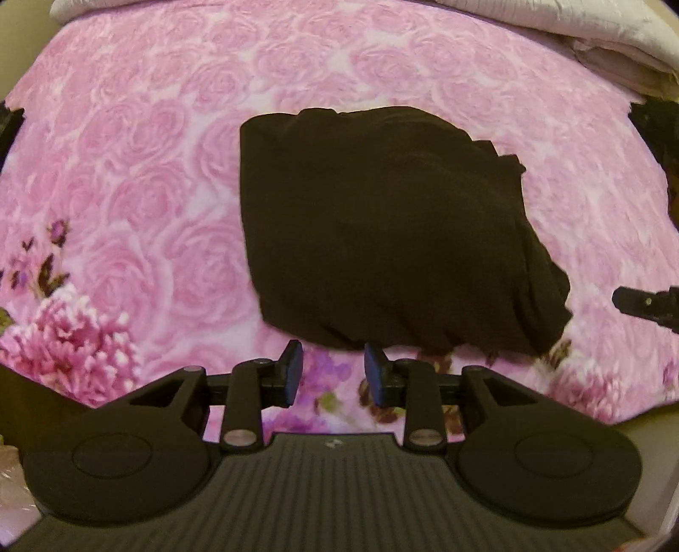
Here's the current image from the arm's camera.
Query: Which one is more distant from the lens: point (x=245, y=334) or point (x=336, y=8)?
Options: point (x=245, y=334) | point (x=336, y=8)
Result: point (x=336, y=8)
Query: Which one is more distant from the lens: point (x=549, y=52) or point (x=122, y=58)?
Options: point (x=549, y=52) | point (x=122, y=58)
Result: point (x=549, y=52)
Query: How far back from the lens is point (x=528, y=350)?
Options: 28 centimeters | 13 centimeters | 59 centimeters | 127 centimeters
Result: 28 centimeters
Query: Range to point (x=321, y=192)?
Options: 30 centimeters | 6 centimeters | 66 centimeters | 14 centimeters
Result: 30 centimeters
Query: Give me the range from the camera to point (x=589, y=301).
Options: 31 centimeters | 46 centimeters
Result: 31 centimeters
